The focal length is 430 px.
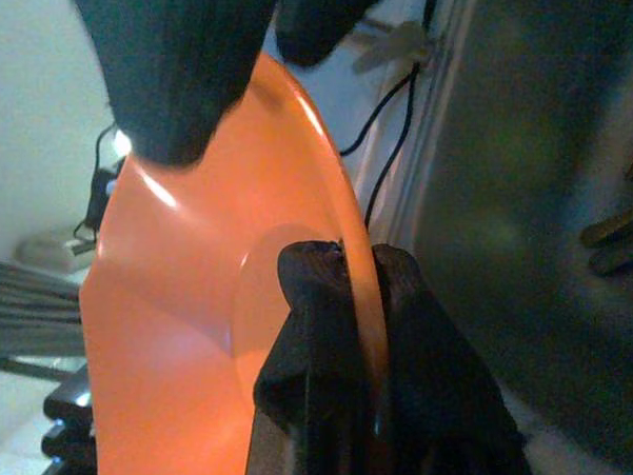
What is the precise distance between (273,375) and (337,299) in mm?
17

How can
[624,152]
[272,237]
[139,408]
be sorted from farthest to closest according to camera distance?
1. [624,152]
2. [139,408]
3. [272,237]

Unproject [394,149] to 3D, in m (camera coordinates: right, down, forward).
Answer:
(0.086, -0.096, 0.466)

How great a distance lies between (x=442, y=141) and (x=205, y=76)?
0.35m

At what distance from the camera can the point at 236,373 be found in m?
0.21

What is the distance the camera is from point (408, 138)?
1.463 feet

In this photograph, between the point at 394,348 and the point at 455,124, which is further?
the point at 455,124

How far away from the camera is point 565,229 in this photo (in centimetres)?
38.7

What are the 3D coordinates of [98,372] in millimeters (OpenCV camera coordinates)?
(-115, 71, 222)

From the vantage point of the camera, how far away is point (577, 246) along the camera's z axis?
0.38 m

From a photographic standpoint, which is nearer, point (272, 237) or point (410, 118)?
point (272, 237)

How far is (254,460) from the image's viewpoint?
0.06 metres

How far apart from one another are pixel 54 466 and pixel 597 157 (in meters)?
0.77

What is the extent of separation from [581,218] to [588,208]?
0.01m

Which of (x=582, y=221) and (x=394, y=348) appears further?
(x=582, y=221)

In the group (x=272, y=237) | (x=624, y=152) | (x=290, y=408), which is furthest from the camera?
(x=624, y=152)

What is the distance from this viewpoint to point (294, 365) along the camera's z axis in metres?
0.06

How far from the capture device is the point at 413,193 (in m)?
0.40

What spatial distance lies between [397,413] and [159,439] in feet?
0.63

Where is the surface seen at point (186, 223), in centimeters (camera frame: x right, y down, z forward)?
(-6.5, -0.6, 21.4)

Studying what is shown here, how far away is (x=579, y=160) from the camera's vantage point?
1.271 feet

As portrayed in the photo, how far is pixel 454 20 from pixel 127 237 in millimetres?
353

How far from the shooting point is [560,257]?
37.5 centimetres
